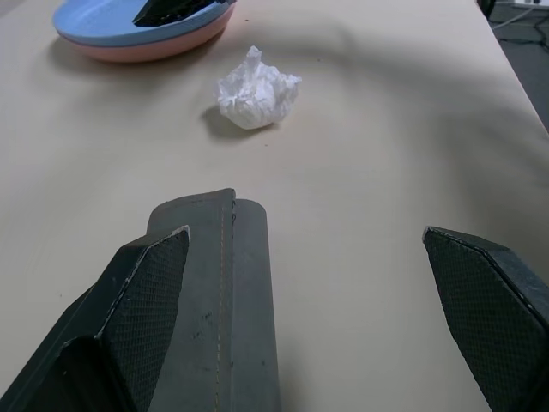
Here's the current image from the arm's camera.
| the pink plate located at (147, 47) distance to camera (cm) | 31.2 |
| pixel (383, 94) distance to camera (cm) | 27.1 |
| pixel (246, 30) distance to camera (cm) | 36.3 |
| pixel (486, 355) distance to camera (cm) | 7.1 |
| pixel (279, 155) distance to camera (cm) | 23.6 |
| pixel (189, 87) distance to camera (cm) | 30.2 |
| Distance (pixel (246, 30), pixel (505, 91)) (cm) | 25.4 |
